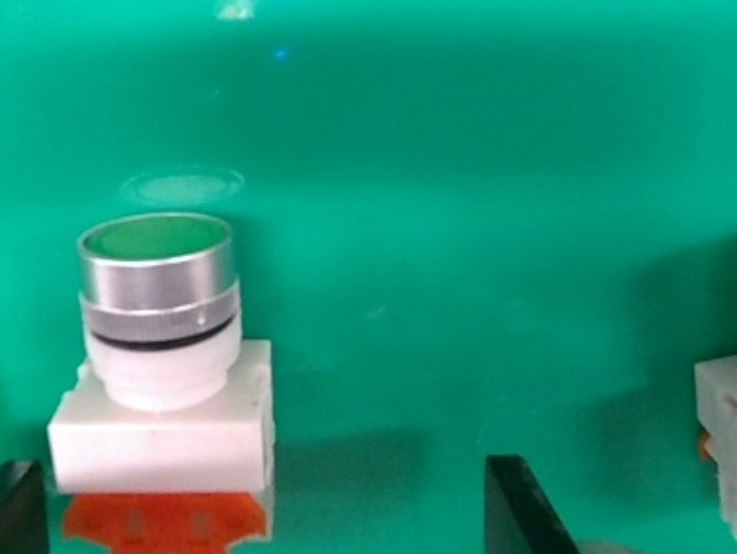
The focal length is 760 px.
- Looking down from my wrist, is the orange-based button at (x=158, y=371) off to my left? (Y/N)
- Y
